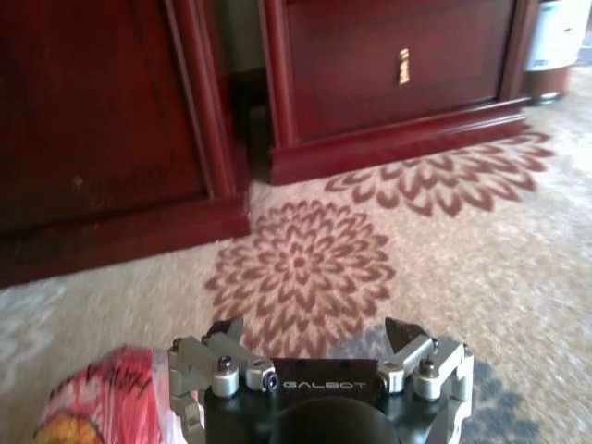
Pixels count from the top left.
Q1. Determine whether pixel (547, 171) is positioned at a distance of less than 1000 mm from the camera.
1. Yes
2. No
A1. 1.

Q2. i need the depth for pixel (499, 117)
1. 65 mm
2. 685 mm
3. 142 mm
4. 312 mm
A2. 2.

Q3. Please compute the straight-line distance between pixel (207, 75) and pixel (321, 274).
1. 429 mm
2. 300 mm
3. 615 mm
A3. 2.

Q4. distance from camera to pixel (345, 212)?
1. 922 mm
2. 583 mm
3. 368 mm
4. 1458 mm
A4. 2.

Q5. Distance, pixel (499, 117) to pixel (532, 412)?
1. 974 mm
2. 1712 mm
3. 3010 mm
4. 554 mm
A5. 4.

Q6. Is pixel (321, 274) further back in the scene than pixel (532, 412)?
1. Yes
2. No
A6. 1.

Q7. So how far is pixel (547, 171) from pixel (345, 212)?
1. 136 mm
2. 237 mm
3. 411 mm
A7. 3.

